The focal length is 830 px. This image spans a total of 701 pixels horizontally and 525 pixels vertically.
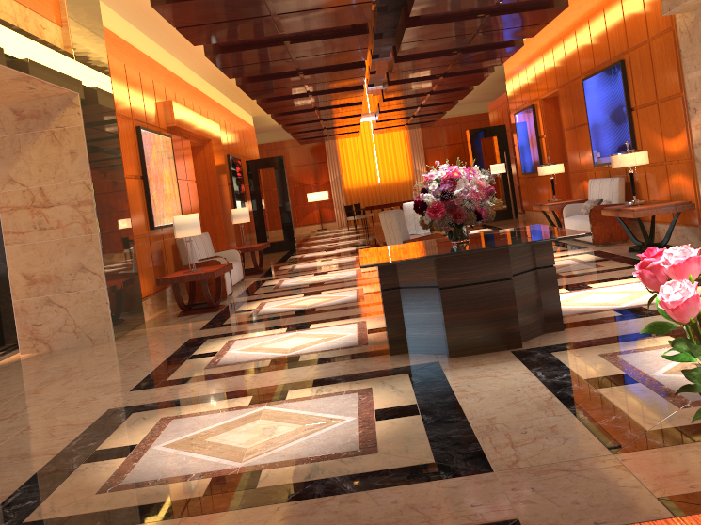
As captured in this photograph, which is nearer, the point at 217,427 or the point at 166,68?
the point at 217,427

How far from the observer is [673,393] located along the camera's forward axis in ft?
14.0

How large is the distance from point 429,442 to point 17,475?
2220mm

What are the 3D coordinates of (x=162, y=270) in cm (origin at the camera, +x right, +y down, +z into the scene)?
(-269, 11, 1202)

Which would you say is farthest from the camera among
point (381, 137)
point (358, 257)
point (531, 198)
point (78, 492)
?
point (381, 137)

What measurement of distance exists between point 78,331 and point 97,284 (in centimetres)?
55

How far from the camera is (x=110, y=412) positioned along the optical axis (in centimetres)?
576

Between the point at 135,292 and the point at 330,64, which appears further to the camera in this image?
the point at 330,64

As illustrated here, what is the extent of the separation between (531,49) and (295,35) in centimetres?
790

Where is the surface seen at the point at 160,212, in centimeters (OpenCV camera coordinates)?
(-275, -73, 1212)

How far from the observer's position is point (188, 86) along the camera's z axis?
1606 centimetres

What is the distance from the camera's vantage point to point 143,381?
6.70 meters

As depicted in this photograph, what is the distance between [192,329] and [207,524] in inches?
235

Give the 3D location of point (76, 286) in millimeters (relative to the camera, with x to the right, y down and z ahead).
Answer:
(-2987, 255, 9220)

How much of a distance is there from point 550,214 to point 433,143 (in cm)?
1599

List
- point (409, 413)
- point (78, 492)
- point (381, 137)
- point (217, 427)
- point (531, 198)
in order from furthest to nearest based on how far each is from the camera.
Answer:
point (381, 137) → point (531, 198) → point (217, 427) → point (409, 413) → point (78, 492)

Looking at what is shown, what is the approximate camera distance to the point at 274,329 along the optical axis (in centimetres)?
842

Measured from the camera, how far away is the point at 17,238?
9180 mm

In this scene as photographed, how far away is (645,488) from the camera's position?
10.3 feet

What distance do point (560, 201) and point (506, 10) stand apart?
14.9 ft

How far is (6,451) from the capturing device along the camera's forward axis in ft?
16.8

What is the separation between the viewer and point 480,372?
17.5 ft

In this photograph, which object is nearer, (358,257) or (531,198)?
(358,257)
